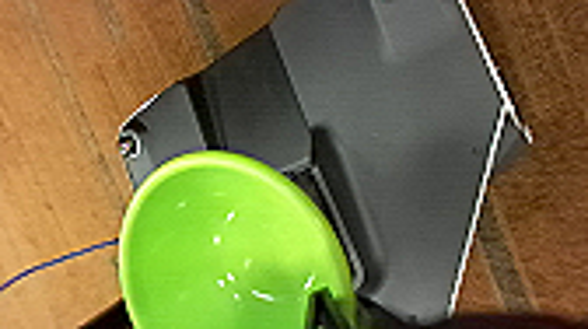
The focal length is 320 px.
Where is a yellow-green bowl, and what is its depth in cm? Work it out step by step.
Location: (229, 239)
Endpoints: (120, 239), (337, 239)
Span in pixels = 337 - 120 = 217 px
Physical span ~ 9.8 cm
Distance from the camera = focal length * physical span / span in pixels = 320 * 9.8 / 217 = 14.5 cm
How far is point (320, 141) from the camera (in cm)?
43.6
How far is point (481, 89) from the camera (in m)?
0.354
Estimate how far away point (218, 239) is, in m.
0.161
